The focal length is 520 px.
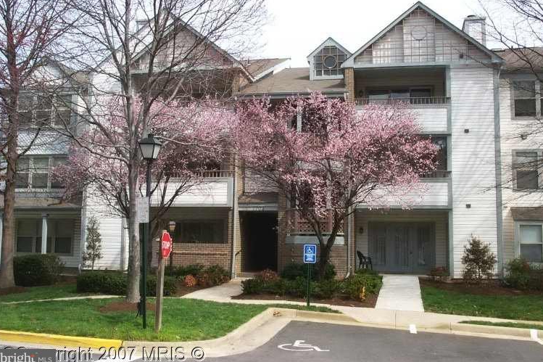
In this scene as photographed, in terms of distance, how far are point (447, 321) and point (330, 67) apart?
1377 centimetres

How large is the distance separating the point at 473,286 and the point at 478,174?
173 inches

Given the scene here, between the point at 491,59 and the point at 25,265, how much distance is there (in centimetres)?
1910

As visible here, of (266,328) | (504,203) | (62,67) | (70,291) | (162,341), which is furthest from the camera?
(504,203)

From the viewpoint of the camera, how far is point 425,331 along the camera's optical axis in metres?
11.2

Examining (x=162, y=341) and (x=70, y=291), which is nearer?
(x=162, y=341)

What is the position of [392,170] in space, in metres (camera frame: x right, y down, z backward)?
(3.63, -0.30, -15.61)

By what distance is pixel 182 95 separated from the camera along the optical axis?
584 inches

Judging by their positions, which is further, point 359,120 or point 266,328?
point 359,120

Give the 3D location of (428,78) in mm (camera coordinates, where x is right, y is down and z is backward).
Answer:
(6489, -4236, -21609)

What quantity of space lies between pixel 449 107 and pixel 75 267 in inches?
674

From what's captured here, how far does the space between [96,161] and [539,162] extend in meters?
15.2

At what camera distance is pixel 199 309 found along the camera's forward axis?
472 inches

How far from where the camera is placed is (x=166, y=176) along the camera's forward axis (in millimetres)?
18003

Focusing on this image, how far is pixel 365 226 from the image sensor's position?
21.5 m

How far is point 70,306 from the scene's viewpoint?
1209cm

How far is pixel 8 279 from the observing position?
17234 mm

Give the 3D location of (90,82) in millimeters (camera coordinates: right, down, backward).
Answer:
(-4518, -2457, -13039)

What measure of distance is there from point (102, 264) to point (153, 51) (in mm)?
12403

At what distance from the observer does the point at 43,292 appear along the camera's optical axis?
620 inches

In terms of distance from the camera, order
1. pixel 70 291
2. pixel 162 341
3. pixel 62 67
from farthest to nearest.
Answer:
pixel 70 291 > pixel 62 67 > pixel 162 341

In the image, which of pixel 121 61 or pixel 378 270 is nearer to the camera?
pixel 121 61

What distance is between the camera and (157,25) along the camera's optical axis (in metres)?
12.1
